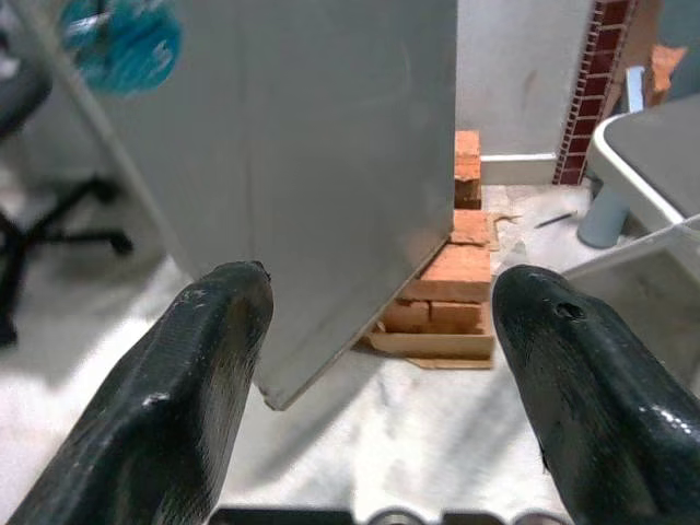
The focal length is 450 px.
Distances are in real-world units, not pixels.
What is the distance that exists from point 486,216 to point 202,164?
63.9 cm

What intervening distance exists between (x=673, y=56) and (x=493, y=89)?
1.095 feet

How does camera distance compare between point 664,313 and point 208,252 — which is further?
point 664,313

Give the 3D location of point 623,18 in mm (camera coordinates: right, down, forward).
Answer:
(525, -475, 855)

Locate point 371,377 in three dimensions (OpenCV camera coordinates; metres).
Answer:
(0.035, 0.228, 0.880)

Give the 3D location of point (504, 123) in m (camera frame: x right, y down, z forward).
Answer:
(0.362, -0.335, 1.061)

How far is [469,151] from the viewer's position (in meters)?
0.99

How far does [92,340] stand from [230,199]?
885 millimetres

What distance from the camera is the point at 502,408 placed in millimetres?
799

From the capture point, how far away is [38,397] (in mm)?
975

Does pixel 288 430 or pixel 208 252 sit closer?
pixel 208 252

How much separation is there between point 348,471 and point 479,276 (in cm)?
41.0

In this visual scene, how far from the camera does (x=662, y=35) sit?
72.4 centimetres

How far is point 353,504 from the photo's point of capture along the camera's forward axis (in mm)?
728

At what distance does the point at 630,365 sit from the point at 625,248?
2.095ft

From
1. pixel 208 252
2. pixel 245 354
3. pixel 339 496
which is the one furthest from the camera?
pixel 339 496

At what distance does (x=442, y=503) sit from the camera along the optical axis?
2.327 ft

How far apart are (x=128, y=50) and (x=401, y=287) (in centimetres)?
56.6

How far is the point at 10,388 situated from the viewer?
1.01 meters

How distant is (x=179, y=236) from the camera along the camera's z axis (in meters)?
0.36

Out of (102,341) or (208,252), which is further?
(102,341)

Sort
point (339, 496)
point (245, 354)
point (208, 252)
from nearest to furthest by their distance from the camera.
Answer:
point (245, 354) → point (208, 252) → point (339, 496)

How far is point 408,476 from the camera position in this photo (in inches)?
29.36
